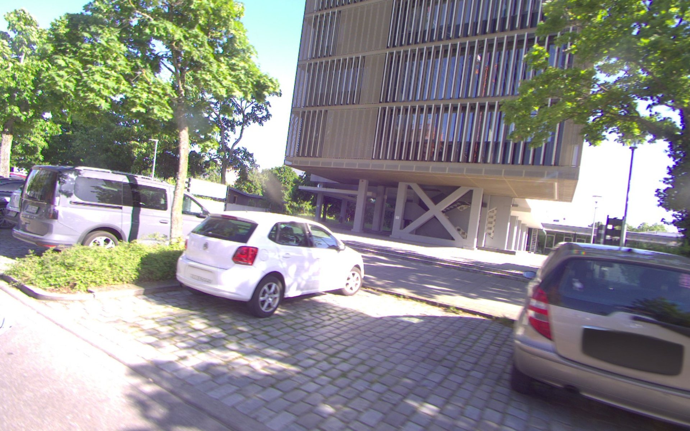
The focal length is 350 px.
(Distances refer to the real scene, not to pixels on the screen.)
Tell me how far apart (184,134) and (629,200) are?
13570 mm

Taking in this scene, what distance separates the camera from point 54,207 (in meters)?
6.28

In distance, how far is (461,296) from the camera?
26.8 ft

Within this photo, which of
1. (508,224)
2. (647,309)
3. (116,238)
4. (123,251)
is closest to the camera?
(647,309)

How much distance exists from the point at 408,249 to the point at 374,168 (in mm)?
8575

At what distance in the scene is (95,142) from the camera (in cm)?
3869

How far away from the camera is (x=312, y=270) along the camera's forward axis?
5997 mm

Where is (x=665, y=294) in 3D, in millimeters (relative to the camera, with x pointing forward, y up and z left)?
(2990, -564, -2686)

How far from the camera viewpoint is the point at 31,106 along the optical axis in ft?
40.8

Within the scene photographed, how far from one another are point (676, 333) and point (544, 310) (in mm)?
913

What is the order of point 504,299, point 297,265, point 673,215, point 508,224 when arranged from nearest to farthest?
point 297,265 → point 504,299 → point 673,215 → point 508,224

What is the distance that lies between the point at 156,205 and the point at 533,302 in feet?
25.1

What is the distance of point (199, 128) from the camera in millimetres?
7792

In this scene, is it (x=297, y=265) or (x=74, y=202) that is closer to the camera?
(x=297, y=265)

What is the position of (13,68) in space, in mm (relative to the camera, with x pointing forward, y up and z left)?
(10998, 4665, 10317)

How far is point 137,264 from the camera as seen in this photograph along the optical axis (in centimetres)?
593

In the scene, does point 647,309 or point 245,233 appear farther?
point 245,233

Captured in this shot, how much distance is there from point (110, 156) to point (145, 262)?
3895cm

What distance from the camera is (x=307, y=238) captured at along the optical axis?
5951 millimetres

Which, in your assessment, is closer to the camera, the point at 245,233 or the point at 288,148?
the point at 245,233

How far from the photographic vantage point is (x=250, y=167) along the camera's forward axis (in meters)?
31.1

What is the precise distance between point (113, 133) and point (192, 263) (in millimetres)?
36728

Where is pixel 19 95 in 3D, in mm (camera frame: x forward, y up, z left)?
(11509, 4060, 10600)
